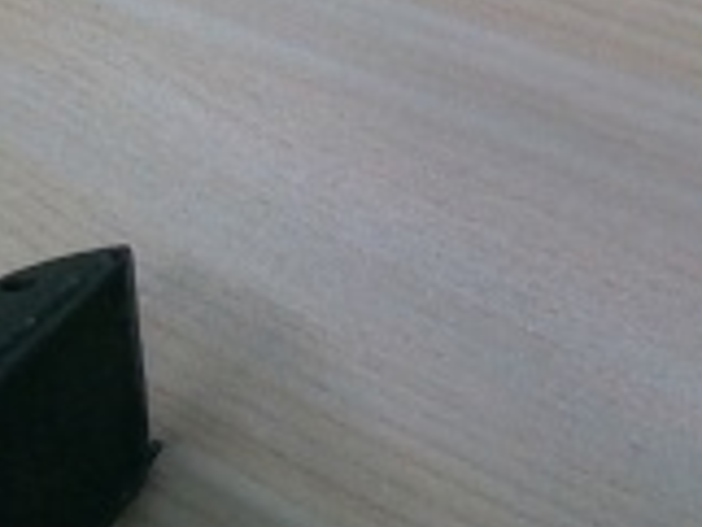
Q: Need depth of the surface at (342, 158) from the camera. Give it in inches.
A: 5 in
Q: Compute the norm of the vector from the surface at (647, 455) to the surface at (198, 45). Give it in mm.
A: 76 mm
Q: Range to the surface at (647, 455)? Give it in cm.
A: 10 cm
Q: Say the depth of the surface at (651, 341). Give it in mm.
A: 102 mm
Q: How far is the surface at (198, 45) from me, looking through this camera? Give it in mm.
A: 126 mm
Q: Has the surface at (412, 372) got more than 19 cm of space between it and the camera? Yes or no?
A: No
